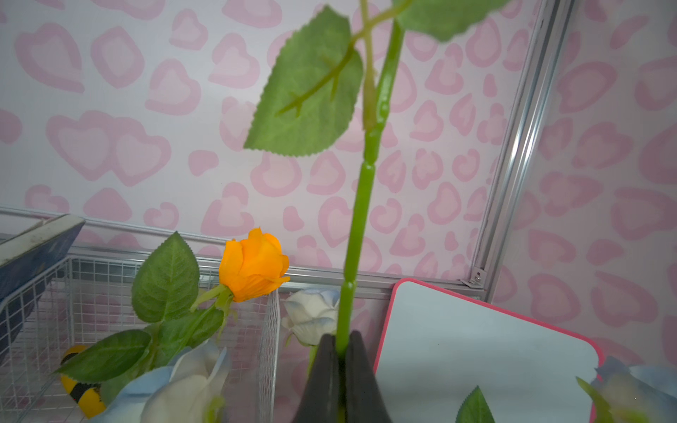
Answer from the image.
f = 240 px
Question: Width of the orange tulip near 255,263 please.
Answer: 2 in

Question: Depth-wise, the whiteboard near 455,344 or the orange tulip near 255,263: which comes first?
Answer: the orange tulip

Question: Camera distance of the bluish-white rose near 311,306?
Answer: 9 in

